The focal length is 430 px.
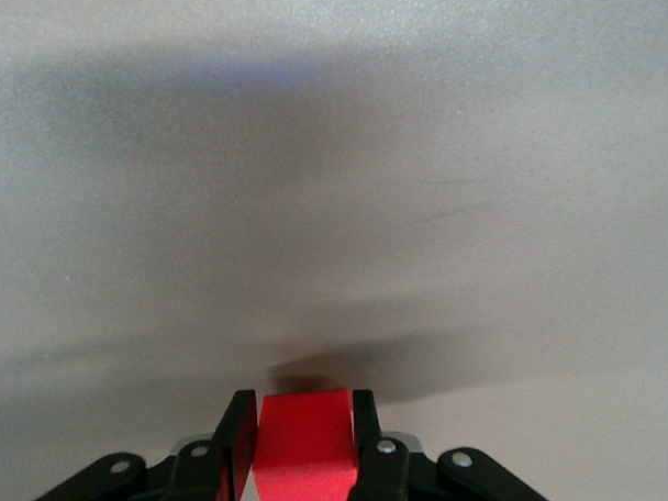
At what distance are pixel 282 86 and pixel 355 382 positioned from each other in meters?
0.112

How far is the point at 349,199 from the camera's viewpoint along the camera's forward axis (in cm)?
13.7

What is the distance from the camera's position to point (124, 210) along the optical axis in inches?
5.34

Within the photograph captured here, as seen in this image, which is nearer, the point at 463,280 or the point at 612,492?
the point at 463,280

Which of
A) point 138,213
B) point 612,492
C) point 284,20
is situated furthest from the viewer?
point 612,492

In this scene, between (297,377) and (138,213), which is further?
(297,377)

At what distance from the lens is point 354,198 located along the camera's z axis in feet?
0.449

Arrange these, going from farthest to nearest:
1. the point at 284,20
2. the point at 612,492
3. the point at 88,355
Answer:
the point at 612,492, the point at 88,355, the point at 284,20

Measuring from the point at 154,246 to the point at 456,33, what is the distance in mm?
113

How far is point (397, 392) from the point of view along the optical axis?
0.171 meters

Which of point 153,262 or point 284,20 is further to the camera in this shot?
point 153,262

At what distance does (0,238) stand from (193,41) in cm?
9.2

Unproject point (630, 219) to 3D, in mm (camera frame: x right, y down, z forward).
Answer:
(100, -11, 143)

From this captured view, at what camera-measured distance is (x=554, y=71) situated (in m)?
0.123

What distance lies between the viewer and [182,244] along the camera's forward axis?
141 millimetres

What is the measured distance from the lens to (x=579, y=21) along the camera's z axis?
0.387ft

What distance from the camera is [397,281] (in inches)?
5.90

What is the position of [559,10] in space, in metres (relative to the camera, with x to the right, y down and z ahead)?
(0.062, -0.066, 0.117)

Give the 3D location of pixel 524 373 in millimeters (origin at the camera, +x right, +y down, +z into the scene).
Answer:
(77, 49, 169)

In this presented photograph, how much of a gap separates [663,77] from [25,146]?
19.0cm

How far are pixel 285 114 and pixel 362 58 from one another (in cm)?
2.7

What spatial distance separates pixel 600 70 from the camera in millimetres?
124

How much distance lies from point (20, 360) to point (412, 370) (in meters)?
0.150
